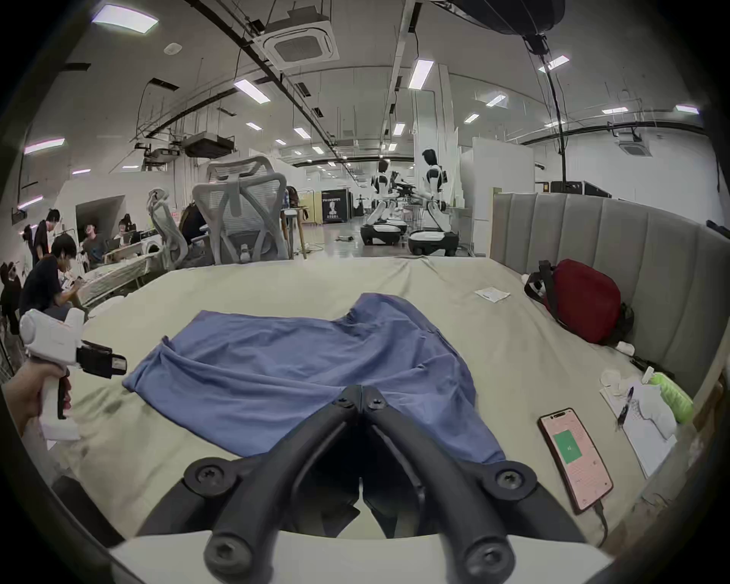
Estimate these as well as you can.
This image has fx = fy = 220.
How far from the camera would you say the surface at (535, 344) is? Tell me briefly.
About 35.7 cm from the camera.
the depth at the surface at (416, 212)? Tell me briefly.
Somewhere near 383.3 cm.
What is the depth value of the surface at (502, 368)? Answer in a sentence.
I'd estimate 31.5 cm.
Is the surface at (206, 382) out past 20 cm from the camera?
yes
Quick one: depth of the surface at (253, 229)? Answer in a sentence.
It's 106.7 cm away.
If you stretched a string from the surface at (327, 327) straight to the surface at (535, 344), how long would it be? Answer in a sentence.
The distance is about 45.2 cm.
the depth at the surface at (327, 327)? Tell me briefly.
45.5 cm.
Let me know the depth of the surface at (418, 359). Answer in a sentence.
The camera is 33.3 cm from the surface at (418, 359).
